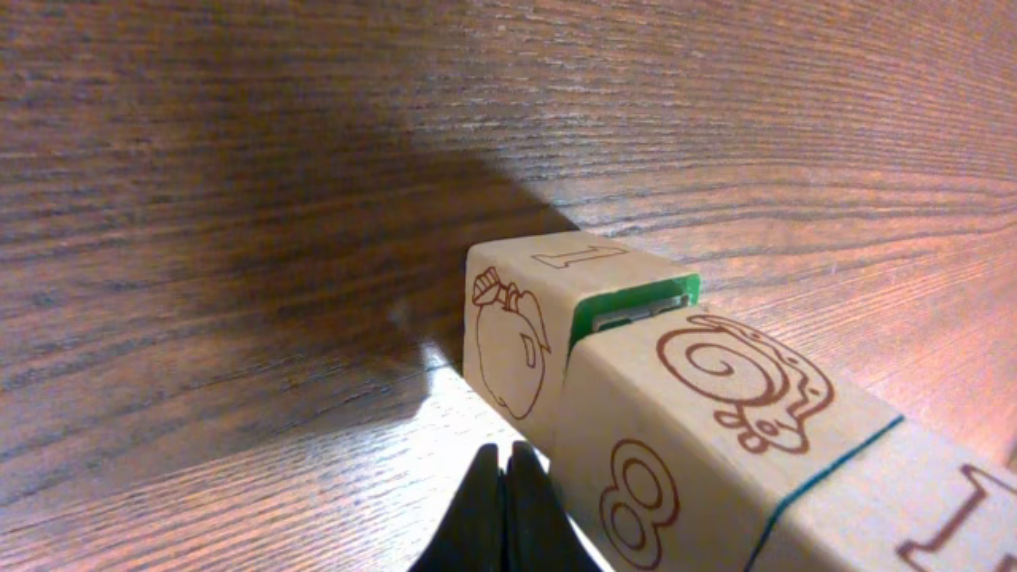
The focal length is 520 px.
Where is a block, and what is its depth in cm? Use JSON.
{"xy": [563, 285], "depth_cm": 7.9}
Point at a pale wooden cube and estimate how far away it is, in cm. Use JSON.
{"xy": [912, 509], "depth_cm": 5.4}
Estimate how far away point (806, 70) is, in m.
0.138
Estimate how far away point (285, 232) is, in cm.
7.7
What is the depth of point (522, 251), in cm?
9.4
